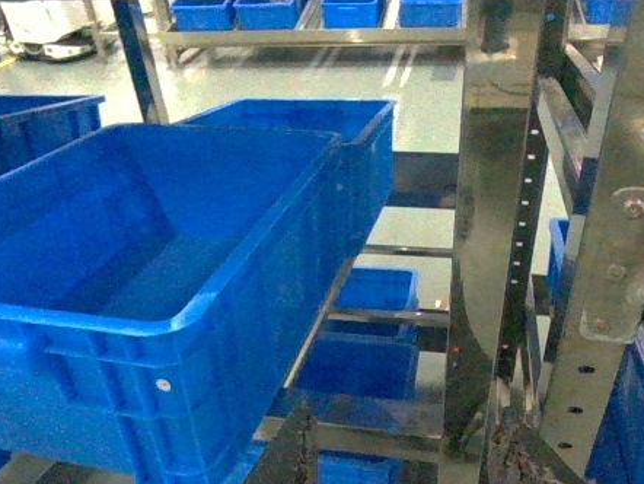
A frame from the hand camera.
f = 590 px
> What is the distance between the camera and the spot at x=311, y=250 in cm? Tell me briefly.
Looks like 63.5 cm.
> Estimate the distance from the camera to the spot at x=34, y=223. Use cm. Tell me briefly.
Close to 66.8 cm.
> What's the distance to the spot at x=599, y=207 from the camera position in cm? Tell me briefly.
Looks like 38.3 cm.
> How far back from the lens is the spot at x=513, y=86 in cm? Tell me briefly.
Somewhere near 32.0 cm.
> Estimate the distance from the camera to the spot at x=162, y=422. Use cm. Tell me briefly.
Roughly 41.0 cm.
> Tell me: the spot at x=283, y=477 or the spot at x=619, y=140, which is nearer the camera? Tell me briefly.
It's the spot at x=283, y=477.
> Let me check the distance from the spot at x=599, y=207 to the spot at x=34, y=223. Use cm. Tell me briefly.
Approximately 58.0 cm.
